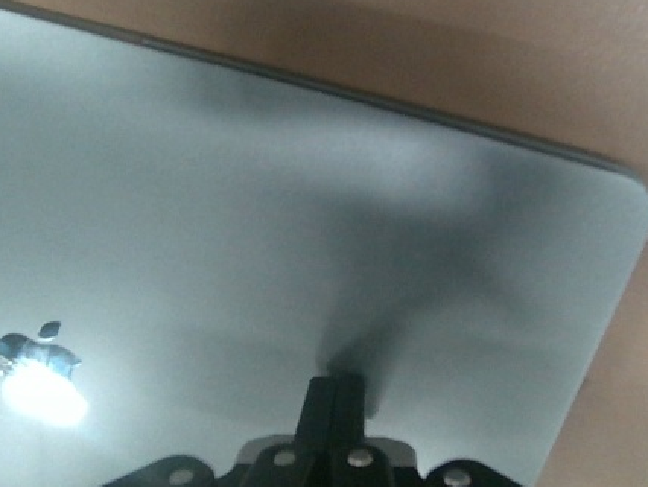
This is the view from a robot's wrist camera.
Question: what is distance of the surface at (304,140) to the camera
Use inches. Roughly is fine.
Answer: 6 in.

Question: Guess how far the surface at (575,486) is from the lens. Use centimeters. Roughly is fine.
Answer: 17 cm.

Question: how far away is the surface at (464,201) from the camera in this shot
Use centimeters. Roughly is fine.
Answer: 14 cm.

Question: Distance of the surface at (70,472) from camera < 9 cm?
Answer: No.

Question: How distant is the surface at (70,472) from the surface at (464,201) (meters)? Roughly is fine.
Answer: 0.17 m.

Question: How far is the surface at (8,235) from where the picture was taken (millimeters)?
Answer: 182 mm.

